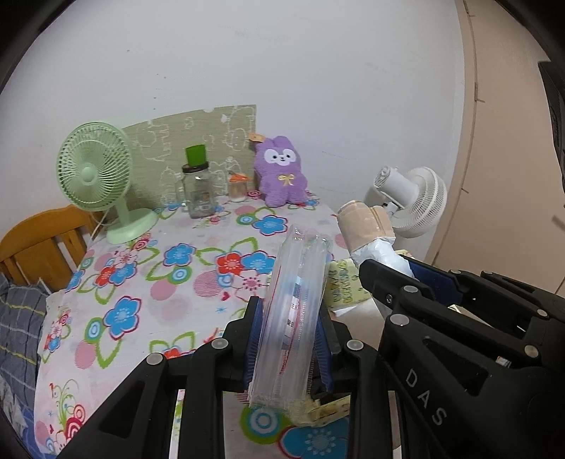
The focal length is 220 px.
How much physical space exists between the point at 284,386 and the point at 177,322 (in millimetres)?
268

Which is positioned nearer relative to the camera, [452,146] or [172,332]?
[172,332]

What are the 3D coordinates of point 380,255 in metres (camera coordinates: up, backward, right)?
(-0.005, -0.128, 0.060)

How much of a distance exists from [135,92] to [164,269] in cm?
52.4

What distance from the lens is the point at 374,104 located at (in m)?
0.629

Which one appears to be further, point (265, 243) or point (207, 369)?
point (265, 243)

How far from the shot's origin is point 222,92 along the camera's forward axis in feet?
1.613

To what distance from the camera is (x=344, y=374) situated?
6.6 cm

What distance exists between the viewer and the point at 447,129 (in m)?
0.763

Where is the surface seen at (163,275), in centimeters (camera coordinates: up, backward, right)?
(-5.5, -36.6, -23.1)

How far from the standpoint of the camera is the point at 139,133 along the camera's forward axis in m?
0.470

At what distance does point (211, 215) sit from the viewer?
55.5 cm

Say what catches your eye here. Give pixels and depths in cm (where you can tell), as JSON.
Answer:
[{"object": "clear plastic packet", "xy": [295, 304]}, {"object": "green cap", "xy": [196, 156], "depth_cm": 46.2}, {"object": "flowered tablecloth", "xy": [148, 282], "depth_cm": 34.9}, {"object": "small orange-lidded jar", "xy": [237, 187], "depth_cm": 59.2}, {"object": "green desk fan", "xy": [95, 177]}, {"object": "roll", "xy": [367, 233], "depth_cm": 13.5}]

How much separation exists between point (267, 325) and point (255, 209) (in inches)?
19.93

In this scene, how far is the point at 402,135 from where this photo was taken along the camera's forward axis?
73.1 centimetres

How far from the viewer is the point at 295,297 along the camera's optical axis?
0.363ft

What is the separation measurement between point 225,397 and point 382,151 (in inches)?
35.97

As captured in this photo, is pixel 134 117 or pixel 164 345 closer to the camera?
pixel 164 345
